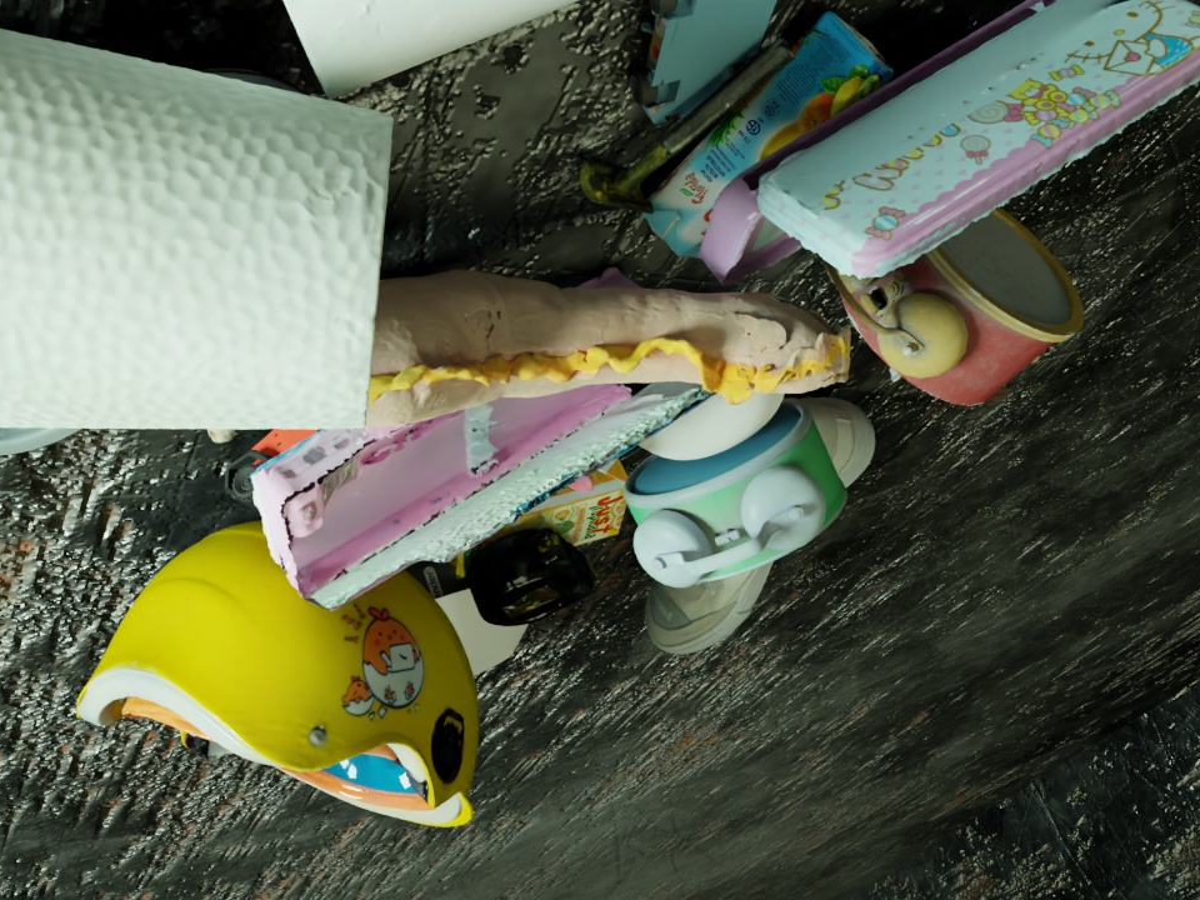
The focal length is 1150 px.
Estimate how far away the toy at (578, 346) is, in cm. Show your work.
Opposite edges: (371, 374), (846, 334)
Physical span: about 20.6 cm
Apparent span = sqrt((846 - 371)^2 + (374 - 334)^2) = 477 px
Distance from the camera = focal length * physical span / apparent span = 1150 * 20.6 / 477 = 49.7 cm
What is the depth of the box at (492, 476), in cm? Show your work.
Opposite edges: (278, 563), (697, 387)
Physical span: about 22.7 cm
Apparent span = sqrt((697 - 278)^2 + (563 - 387)^2) = 454 px
Distance from the camera = focal length * physical span / apparent span = 1150 * 22.7 / 454 = 57.5 cm
